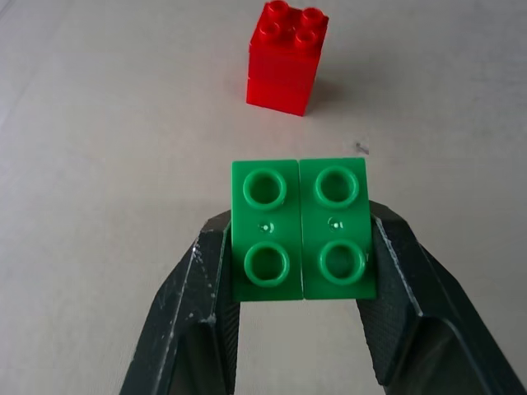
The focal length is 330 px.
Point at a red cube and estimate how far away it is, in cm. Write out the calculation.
Pixel: (288, 37)
Endpoints: (249, 47), (317, 64)
Apparent span = √((317 - 249)² + (64 - 47)²) = 70 px
True span ≈ 3.1 cm
Depth = focal length × true span / apparent span = 330 × 3.1 / 70 = 14.6 cm
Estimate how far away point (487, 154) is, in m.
0.17
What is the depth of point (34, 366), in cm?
11.9
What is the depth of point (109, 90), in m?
0.17
